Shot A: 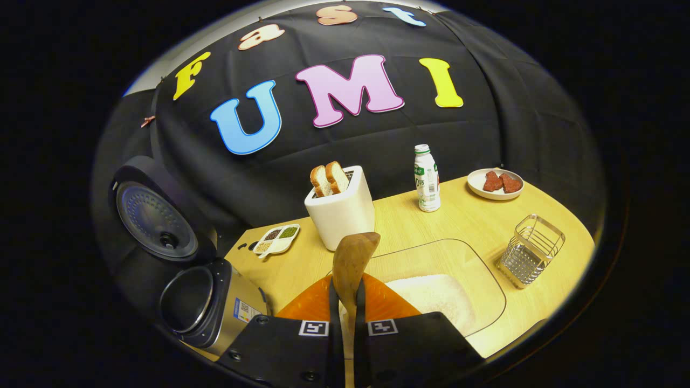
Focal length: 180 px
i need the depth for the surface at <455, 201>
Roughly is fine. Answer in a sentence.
Along the camera's viewing axis, the surface at <455, 201> is 0.45m out.
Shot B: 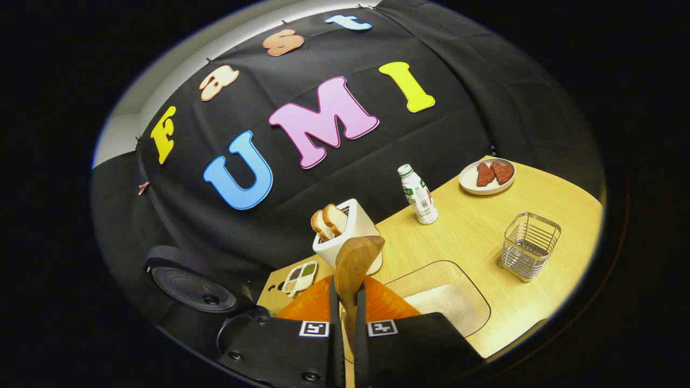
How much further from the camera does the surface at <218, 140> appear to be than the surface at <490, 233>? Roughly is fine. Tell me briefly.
Depth-wise, the surface at <218, 140> exceeds the surface at <490, 233> by 0.29m.
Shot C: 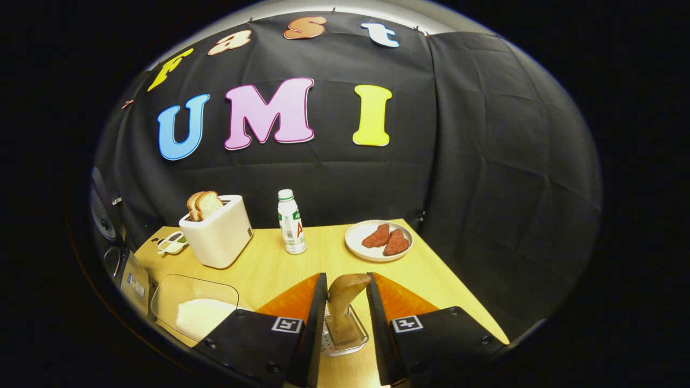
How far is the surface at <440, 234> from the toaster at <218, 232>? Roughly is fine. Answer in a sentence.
The vector from the surface at <440, 234> to the toaster at <218, 232> has a length of 0.95m.
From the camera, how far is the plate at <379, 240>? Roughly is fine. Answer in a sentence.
The estimated depth of the plate at <379, 240> from the camera is 0.50m.
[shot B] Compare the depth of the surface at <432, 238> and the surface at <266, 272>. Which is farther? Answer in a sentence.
Of the surface at <432, 238> and the surface at <266, 272>, the more distant from the viewpoint is the surface at <266, 272>.
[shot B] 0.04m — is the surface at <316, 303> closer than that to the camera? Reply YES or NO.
NO
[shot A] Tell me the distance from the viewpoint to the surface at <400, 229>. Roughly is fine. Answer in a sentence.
The distance from the camera to the surface at <400, 229> is 0.42m.
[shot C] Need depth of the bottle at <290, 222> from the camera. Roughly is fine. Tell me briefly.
The scene depth at the bottle at <290, 222> is 0.42m.
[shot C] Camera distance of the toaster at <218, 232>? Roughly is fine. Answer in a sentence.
Seen from the camera, the toaster at <218, 232> lies at a depth of 0.34m.
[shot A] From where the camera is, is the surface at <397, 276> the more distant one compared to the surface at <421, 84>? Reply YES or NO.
NO
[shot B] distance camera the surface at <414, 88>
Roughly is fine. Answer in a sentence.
The photo places the surface at <414, 88> at a depth of 0.58m.
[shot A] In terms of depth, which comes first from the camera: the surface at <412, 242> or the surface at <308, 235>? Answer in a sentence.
Checking the surface at <412, 242> against the surface at <308, 235>, the one with less depth is the surface at <412, 242>.
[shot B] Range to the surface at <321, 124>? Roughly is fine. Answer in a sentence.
From the look of it, the surface at <321, 124> is 0.61m from the camera.
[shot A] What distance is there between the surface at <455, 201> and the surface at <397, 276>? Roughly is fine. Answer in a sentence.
The segment joining the surface at <455, 201> and the surface at <397, 276> has a length of 0.33m.
